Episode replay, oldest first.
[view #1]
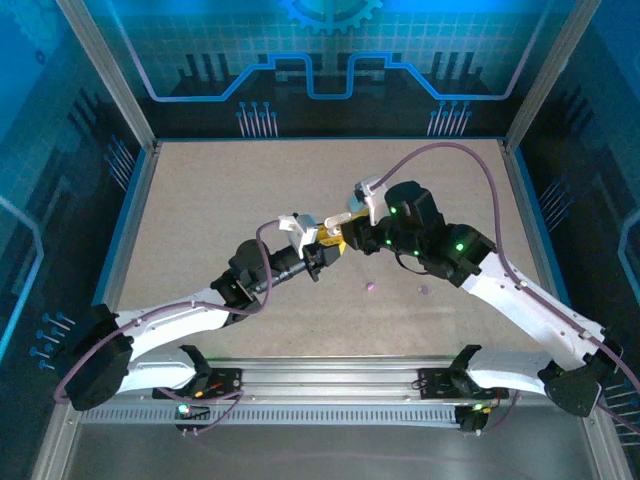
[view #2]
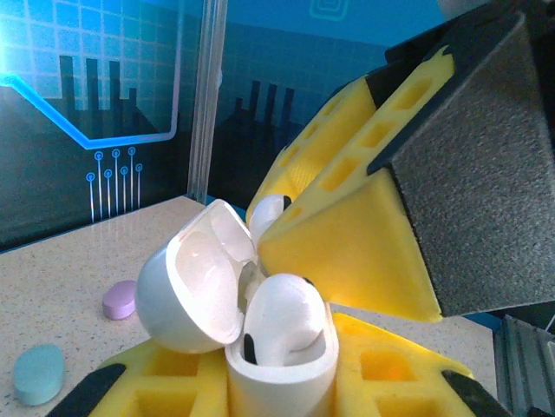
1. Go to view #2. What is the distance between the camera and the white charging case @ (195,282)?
0.060 m
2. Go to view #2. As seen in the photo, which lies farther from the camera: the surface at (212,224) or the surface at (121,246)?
The surface at (121,246)
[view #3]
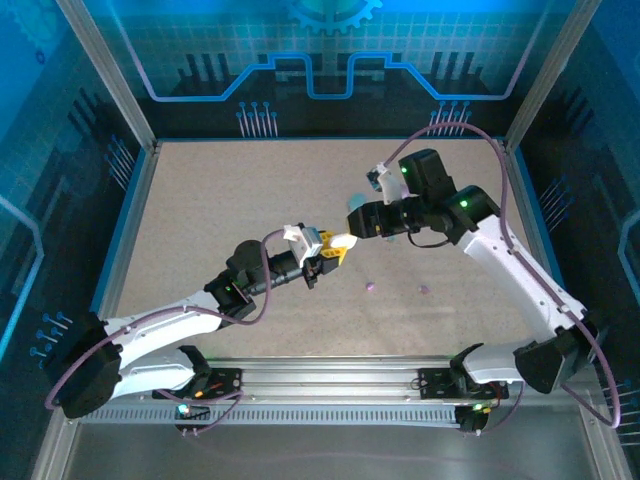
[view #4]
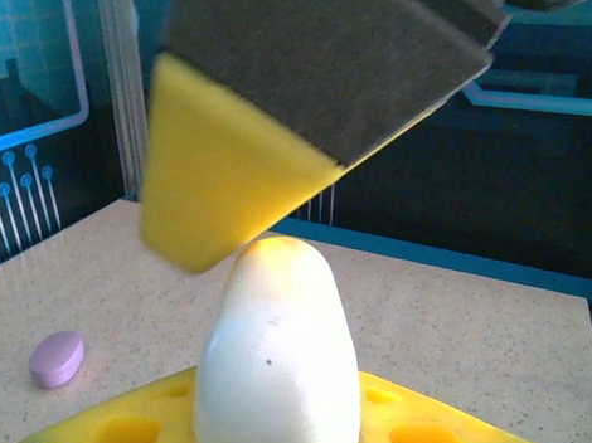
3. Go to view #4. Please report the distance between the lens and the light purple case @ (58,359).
0.443 m
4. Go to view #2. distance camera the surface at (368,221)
0.062 m
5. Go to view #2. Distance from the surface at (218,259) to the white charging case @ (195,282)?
0.013 m
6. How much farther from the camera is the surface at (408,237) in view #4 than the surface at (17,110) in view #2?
0.225 m
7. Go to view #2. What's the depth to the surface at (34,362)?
0.338 m
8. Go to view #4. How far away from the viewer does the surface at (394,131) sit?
0.080 m
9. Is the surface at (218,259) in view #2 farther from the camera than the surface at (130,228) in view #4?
No
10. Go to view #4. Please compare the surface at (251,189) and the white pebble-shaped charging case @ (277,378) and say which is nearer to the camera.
The white pebble-shaped charging case @ (277,378)
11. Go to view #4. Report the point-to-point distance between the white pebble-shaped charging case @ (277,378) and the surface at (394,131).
0.043 m
